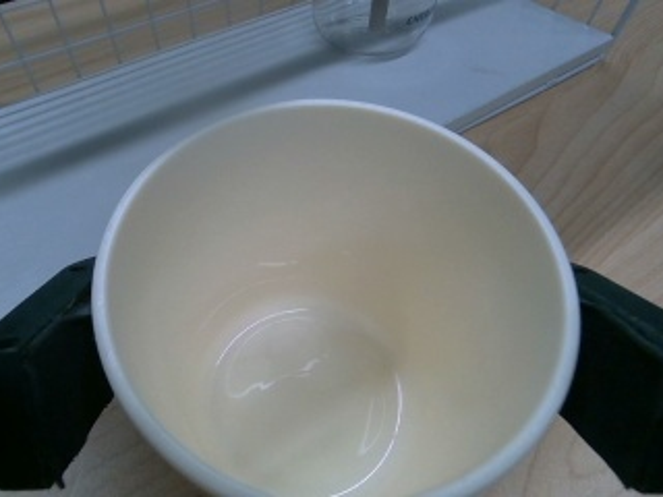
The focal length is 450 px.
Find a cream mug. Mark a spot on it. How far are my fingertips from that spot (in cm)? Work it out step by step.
Where the fingertips would meet: at (312, 278), depth ~ 11.4 cm
Cream mug: at (336, 303), depth ~ 13.9 cm
Ahead = object depth - fingertip depth = 13.9 - 11.4 = 2.5 cm
Right of the fingertips ~ 1.0 cm
Down from the fingertips ~ 0.9 cm
Straight-line distance = sqrt(ahead**2 + right**2 + down**2) = sqrt(2.5**2 + 1.0**2 + 0.9**2) = 2.8 cm
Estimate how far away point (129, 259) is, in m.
0.083
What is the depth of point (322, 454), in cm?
11.3
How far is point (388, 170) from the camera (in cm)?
10.1
